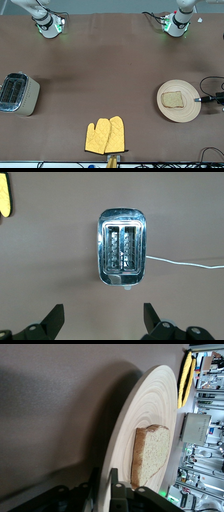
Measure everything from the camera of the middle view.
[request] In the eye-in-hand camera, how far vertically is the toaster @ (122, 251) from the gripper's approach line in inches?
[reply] up: 1.8
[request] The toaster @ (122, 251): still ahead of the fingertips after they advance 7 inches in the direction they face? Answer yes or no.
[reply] yes
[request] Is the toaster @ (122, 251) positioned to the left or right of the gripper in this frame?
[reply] right
